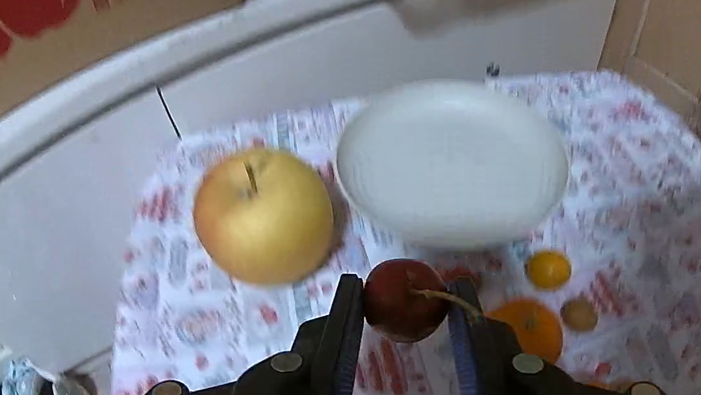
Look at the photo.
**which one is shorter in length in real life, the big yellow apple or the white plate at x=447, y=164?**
big yellow apple

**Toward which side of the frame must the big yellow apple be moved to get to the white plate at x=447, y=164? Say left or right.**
right

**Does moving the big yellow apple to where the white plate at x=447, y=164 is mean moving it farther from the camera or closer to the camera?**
farther

